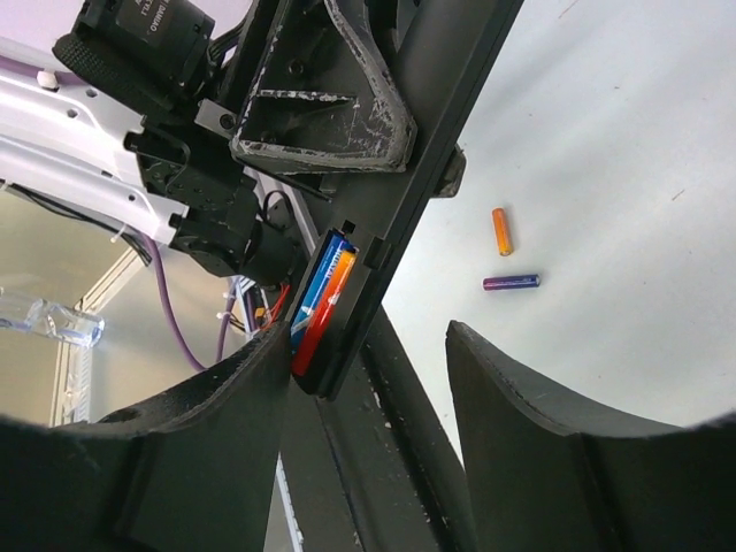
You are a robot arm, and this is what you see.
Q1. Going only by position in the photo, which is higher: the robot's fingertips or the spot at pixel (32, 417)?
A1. the robot's fingertips

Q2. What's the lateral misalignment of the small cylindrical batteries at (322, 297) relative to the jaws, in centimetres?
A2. 1.5 to the left

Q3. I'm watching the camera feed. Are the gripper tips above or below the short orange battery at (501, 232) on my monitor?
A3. below

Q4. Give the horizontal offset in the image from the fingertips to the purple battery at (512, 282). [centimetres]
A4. 11.0 to the right

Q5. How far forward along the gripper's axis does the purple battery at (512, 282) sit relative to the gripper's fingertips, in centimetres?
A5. 13.8

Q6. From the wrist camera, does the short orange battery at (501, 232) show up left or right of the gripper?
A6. right

